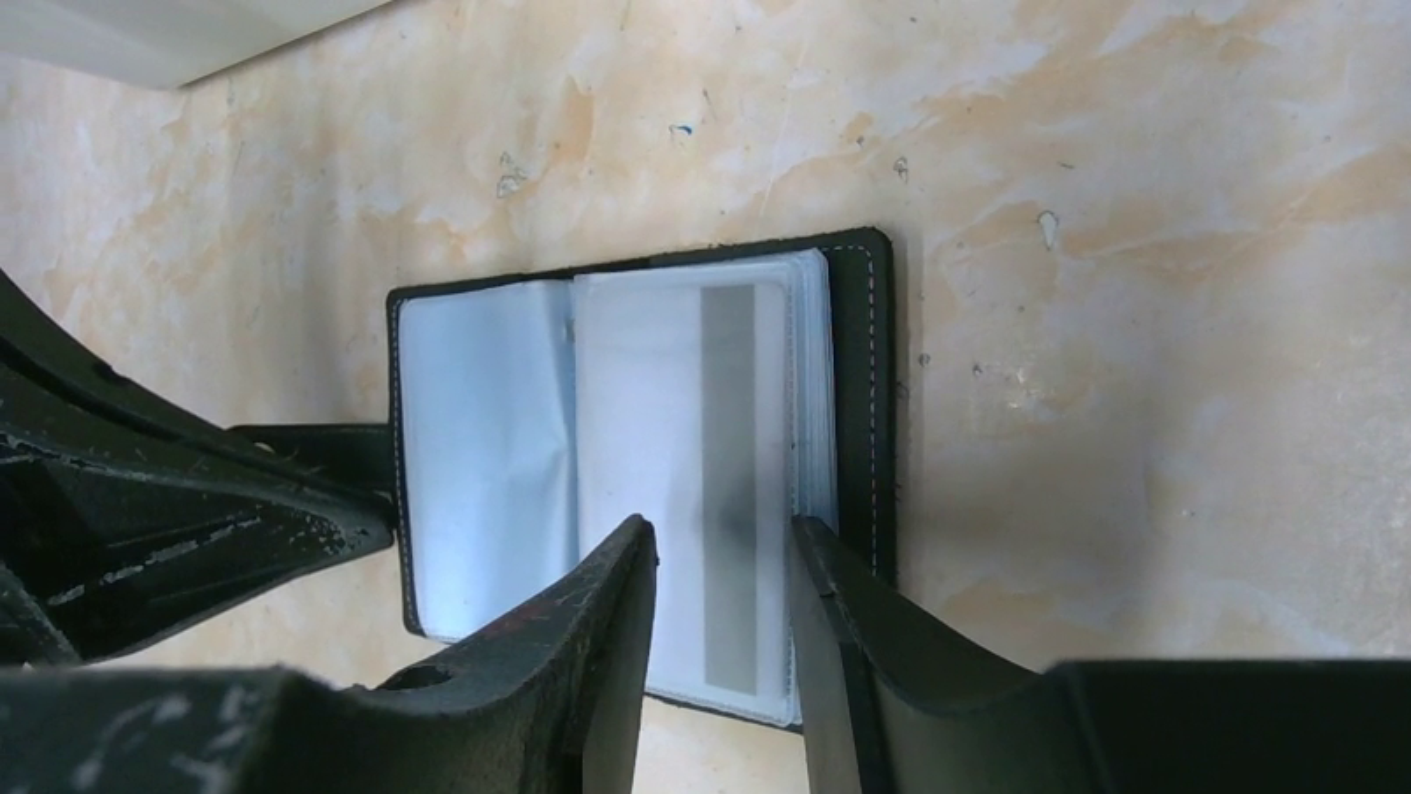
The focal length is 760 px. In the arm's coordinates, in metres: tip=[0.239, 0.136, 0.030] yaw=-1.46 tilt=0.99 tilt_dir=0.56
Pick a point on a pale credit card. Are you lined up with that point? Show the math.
Pale credit card: pixel (694, 403)
Spot straight below the gripper: (752, 525)
Gap right in the image ≈ -0.013 m
Gap up in the image ≈ 0.026 m
Image right, in the arm's axes = (cos(yaw), sin(yaw)) = (cos(-1.46), sin(-1.46)) = (0.111, -0.994)
Image up, in the arm's axes = (-sin(yaw), cos(yaw)) = (0.994, 0.111)
Move = gap right × image right + gap up × image up = -0.013 × (0.111, -0.994) + 0.026 × (0.994, 0.111) = (0.024, 0.016) m
Target = tip + move = (0.239, 0.136) + (0.024, 0.016) = (0.263, 0.152) m
Distance to move = √(0.024² + 0.016²) = 0.029 m
Lined up (within 0.02 m)? 0.029 ≥ 0.02, so no
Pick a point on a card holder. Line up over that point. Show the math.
Card holder: pixel (860, 403)
Spot straight below the gripper: (752, 525)
Gap right in the image ≈ 0.024 m
Gap up in the image ≈ 0.026 m
Image right, in the arm's axes = (cos(yaw), sin(yaw)) = (cos(-1.46), sin(-1.46)) = (0.111, -0.994)
Image up, in the arm's axes = (-sin(yaw), cos(yaw)) = (0.994, 0.111)
Move = gap right × image right + gap up × image up = 0.024 × (0.111, -0.994) + 0.026 × (0.994, 0.111) = (0.029, -0.021) m
Target = tip + move = (0.239, 0.136) + (0.029, -0.021) = (0.268, 0.115) m
Distance to move = √(0.029² + (-0.021)²) = 0.036 m
Lined up before moving (within 0.02 m)? 0.036 ≥ 0.02, so no
